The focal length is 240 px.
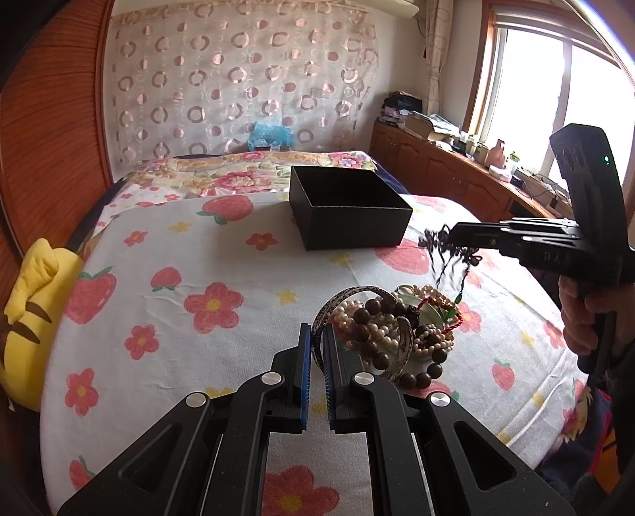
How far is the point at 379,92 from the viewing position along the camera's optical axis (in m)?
1.768

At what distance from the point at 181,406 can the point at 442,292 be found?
268 millimetres

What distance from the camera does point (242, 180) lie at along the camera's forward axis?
41.40 inches

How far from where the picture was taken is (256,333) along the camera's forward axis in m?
0.189

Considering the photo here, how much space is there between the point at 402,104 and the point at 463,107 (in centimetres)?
55.2

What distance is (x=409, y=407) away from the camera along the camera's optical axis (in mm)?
70

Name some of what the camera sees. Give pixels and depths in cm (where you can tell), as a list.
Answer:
- bed (166, 301): 19.5 cm
- silver hair comb (448, 254)

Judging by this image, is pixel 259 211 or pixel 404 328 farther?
pixel 259 211

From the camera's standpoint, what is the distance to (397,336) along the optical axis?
0.181 metres

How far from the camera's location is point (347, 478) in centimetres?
11.3

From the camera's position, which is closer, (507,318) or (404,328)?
(404,328)

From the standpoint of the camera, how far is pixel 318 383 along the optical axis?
165mm

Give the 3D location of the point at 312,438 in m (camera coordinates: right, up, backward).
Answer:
(-0.003, -0.111, -0.133)

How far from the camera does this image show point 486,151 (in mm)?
1272

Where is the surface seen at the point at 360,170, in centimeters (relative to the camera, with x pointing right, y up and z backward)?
(6.5, 15.1, -34.7)

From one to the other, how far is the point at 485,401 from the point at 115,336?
1.096 feet

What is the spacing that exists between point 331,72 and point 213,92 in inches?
38.20

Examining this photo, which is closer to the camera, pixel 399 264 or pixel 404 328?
pixel 404 328
